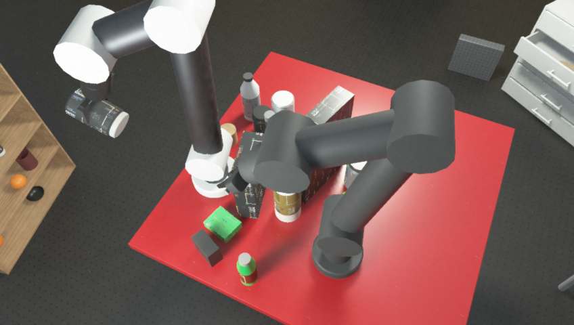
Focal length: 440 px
I'd like to know which is nearer the camera: the spot at pixel (414,153) or the bottle located at (247,269). Answer in JSON. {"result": "spot at pixel (414,153)"}
I'd like to know which is nearer the camera: the spot at pixel (132,288) or the spot at pixel (325,170). Answer in JSON. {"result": "spot at pixel (325,170)"}
I'd like to know which is nearer the camera: the spot at pixel (334,152) or the box located at (223,224). Answer in JSON. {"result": "spot at pixel (334,152)"}
I'd like to know which is nearer the camera: the spot at pixel (355,263) or the spot at pixel (164,110). Answer in JSON. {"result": "spot at pixel (355,263)"}
